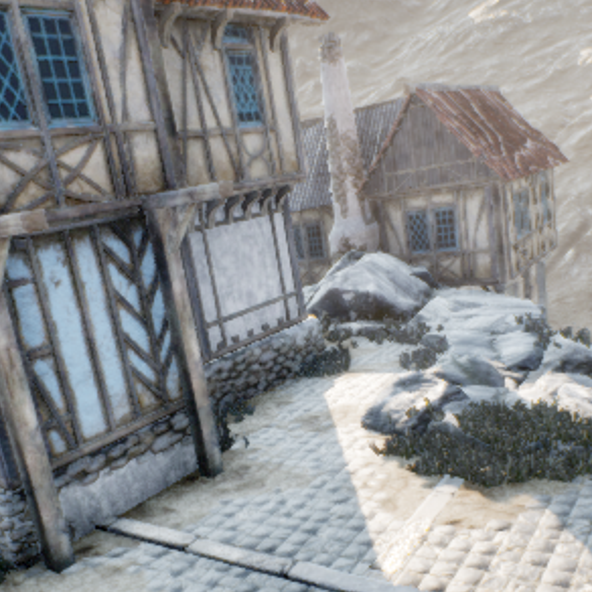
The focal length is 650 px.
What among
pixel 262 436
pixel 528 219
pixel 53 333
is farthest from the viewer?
pixel 528 219

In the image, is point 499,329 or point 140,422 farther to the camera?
point 499,329

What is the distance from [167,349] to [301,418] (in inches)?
118

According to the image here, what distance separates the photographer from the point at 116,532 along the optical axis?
804cm

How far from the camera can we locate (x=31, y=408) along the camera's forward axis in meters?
7.15

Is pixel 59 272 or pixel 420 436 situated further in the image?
pixel 420 436

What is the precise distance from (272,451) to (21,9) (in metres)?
6.79

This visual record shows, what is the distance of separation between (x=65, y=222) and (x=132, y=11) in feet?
9.98

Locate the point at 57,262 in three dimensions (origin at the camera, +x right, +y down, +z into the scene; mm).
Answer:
(-3005, -392, 8070)

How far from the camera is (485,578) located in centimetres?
613

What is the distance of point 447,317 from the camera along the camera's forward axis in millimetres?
15725

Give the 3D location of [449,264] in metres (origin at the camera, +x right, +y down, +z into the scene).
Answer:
(4.70, -0.89, 20.52)

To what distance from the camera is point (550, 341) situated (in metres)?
12.8

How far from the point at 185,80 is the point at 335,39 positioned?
11.0 m

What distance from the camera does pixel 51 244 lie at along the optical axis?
802cm

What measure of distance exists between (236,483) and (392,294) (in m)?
8.91

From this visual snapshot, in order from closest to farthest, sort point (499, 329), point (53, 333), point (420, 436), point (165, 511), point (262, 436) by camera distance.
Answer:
point (53, 333), point (165, 511), point (420, 436), point (262, 436), point (499, 329)

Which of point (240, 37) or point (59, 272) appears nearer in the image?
point (59, 272)

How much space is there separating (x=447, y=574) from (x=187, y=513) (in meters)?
3.57

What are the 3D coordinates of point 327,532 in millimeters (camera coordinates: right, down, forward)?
(354, 2771, 7377)

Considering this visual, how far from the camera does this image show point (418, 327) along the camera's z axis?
15390 millimetres

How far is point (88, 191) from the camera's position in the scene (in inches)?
324

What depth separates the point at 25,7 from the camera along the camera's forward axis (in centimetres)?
766
